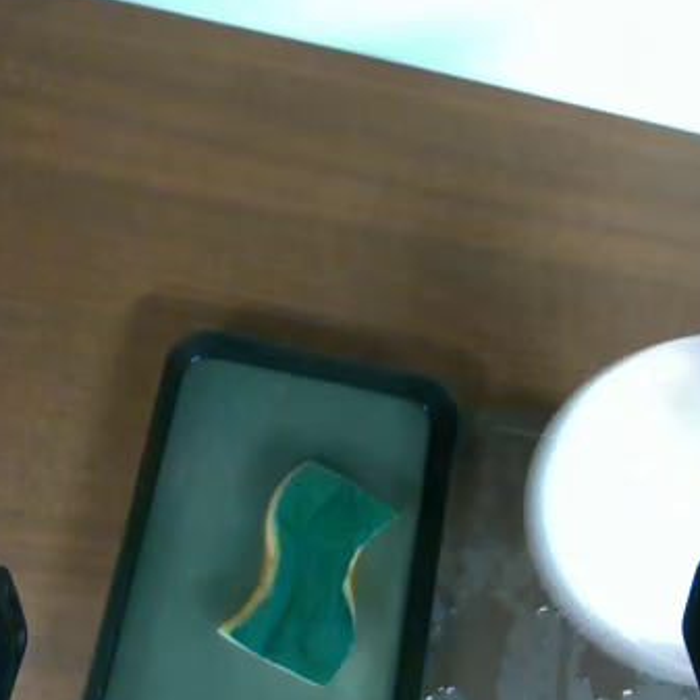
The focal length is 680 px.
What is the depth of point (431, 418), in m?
0.468
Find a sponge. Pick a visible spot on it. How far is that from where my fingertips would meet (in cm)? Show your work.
Where the fingertips would meet: pixel (352, 601), depth ≈ 9.5 cm
Sponge: pixel (289, 628), depth ≈ 38.9 cm
Forward = object depth - fingertip depth = 38.9 - 9.5 = 29.4 cm
Right of the fingertips ≈ -3.9 cm
Down from the fingertips ≈ 12.0 cm
Total distance = sqrt(forward^2 + right^2 + down^2) = sqrt(29.4^2 + (-3.9)^2 + 12.0^2) = 32.0 cm
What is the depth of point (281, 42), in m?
0.535
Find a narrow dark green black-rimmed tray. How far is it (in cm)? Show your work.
Position in the image: (266, 406)
Opposite edges: (126, 527), (431, 594)
Apparent size = sqrt((431 - 126)^2 + (594 - 527)^2) = 312 px
True size ≈ 19.3 cm
Depth = focal length * true size / apparent size = 680 * 19.3 / 312 = 42.1 cm
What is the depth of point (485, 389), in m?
0.492
